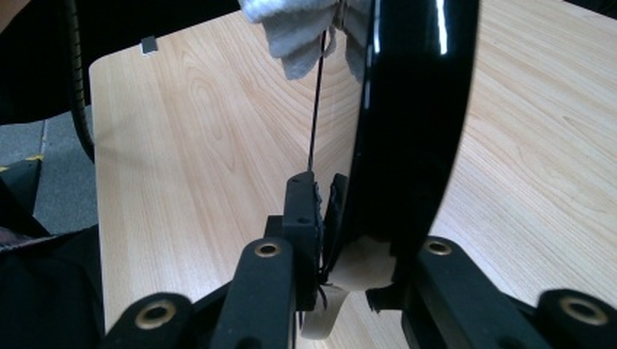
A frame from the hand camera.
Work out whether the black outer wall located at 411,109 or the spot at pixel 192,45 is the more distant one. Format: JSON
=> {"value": "spot at pixel 192,45"}
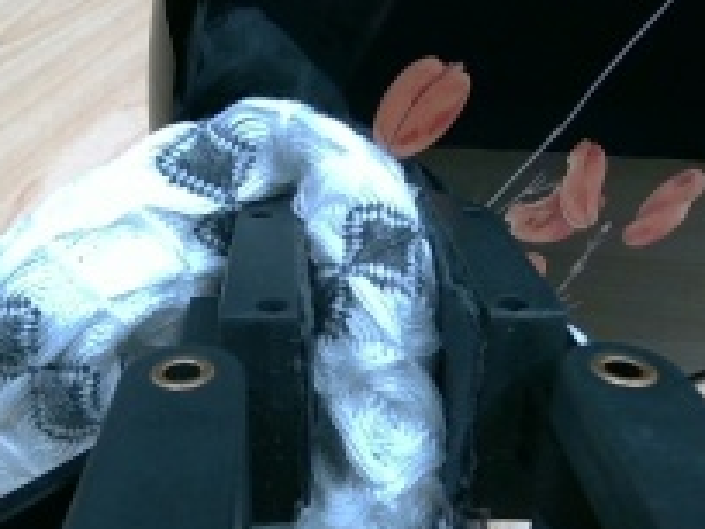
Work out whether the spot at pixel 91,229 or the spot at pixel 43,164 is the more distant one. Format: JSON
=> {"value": "spot at pixel 43,164"}
